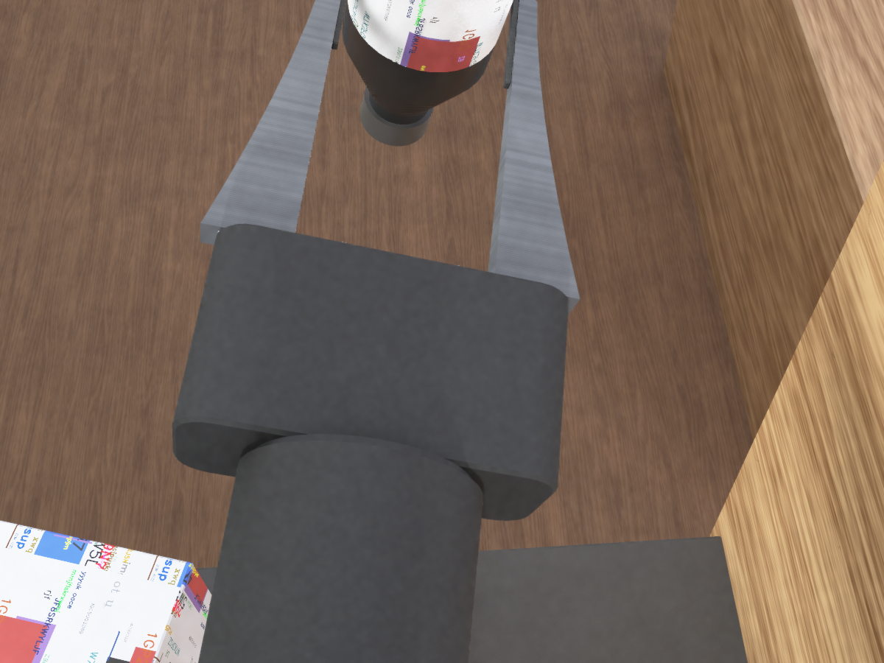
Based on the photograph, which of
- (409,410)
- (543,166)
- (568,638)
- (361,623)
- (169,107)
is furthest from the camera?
(169,107)

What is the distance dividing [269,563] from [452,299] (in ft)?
0.303

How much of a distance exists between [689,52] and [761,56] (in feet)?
1.156

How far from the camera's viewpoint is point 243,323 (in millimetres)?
291

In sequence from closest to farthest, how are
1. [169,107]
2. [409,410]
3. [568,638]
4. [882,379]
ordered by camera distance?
[409,410], [882,379], [568,638], [169,107]

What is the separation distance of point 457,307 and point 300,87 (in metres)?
0.099

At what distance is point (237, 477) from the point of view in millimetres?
289

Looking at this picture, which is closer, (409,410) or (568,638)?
(409,410)

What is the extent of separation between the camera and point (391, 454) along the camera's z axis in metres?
0.272

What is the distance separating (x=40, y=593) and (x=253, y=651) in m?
0.192

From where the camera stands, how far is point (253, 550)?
0.266 m

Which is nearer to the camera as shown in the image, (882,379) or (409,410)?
(409,410)

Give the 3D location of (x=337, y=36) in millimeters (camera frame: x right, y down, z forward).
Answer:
(-36, -101, 364)

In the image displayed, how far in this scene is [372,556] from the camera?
10.22 inches

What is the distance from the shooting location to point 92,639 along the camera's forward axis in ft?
1.306

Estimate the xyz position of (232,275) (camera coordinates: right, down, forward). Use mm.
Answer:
(-58, -16, 297)

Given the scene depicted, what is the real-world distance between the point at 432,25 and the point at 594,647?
37.9 cm

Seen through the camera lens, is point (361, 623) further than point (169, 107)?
No

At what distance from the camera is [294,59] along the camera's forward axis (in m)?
0.354

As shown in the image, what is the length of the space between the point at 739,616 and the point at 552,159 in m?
1.195

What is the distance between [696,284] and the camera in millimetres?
1574

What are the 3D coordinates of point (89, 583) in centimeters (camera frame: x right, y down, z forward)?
(-13.5, 9.7, 41.0)

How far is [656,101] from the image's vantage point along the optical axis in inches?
70.22
